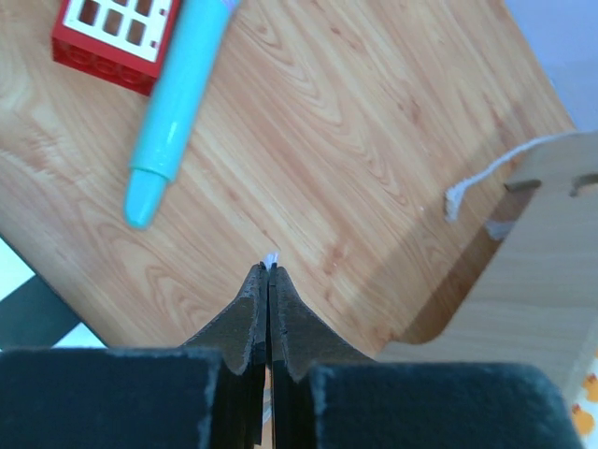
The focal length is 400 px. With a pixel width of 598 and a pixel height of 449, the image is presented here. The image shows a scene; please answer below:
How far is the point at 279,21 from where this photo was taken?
34.7 cm

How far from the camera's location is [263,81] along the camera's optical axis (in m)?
0.332

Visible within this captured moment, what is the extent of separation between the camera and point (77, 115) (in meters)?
0.257

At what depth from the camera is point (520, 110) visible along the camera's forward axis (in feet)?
1.686

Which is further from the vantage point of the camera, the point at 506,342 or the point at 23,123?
the point at 506,342

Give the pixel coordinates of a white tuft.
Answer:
(270, 256)

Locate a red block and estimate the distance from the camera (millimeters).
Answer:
(114,37), 243 millimeters

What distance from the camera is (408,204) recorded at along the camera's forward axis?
15.67 inches

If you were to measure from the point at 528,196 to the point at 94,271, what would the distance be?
1.473 ft

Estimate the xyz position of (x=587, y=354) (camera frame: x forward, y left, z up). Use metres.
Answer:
(0.248, -0.171, -0.077)

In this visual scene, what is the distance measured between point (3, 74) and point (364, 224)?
29.1 cm

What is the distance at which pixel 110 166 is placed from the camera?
0.865ft

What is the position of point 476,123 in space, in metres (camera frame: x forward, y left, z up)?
(0.467, -0.199, 0.114)

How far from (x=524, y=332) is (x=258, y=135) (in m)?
0.239

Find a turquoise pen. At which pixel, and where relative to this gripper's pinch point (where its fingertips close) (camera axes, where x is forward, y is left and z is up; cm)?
[173,112], offset (11.1, 7.1, 9.2)

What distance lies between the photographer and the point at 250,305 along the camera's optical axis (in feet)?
0.336

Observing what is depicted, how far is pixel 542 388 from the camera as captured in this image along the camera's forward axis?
34 mm

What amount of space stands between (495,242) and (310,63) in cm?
28.1

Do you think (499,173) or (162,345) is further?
(499,173)

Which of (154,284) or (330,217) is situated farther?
(330,217)
